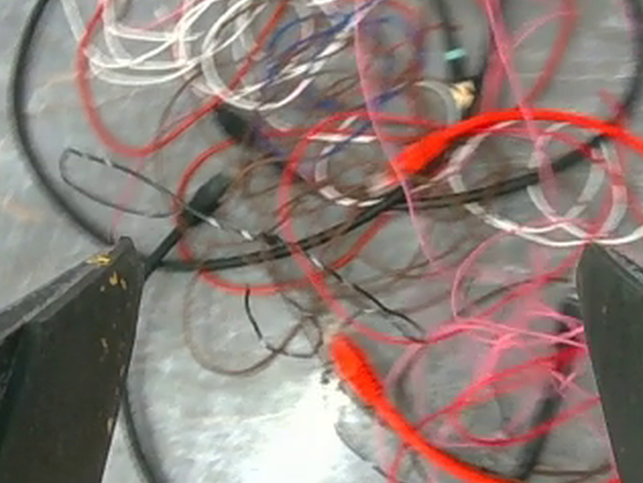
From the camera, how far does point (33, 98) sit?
0.508 m

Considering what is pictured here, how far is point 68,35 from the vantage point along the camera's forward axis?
0.517 m

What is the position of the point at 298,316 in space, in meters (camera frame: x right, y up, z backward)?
(-0.011, -0.038, -0.413)

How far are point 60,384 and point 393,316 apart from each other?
29.2 centimetres

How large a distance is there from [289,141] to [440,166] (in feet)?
0.290

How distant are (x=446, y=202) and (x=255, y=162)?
0.110 m

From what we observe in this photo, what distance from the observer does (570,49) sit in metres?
0.416

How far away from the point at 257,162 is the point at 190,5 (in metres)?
0.126

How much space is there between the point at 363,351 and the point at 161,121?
0.615 feet

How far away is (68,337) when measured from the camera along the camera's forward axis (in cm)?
11.9

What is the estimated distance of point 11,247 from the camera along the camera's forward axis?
1.568 ft

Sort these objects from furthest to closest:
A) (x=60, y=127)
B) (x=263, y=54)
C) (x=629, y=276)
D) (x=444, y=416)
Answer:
(x=60, y=127) → (x=263, y=54) → (x=444, y=416) → (x=629, y=276)

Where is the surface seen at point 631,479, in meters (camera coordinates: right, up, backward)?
(0.047, -0.036, -0.123)

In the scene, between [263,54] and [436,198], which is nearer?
[436,198]

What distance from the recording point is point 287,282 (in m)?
0.419

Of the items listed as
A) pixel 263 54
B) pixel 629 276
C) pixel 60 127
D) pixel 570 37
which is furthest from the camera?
pixel 60 127

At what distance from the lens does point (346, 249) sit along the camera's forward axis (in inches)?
16.31

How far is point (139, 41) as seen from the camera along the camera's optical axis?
498 mm

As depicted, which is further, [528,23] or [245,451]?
[528,23]

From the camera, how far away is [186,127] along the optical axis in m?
0.462

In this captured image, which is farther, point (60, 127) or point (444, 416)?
point (60, 127)

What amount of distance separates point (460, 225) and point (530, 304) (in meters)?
0.052

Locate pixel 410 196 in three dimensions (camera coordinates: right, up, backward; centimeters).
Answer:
(4.5, 2.3, -40.2)
